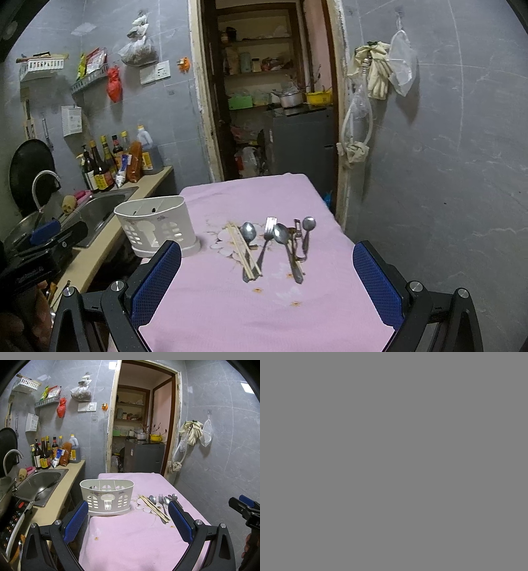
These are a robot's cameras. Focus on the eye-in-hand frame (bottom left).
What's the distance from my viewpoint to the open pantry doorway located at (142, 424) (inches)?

81.3 in

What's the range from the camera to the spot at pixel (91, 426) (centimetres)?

78.4 cm

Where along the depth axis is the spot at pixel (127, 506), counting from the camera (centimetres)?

37.6 cm

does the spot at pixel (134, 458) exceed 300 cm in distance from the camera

no

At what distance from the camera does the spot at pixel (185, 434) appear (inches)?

33.3 in

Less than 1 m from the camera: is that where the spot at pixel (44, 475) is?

yes

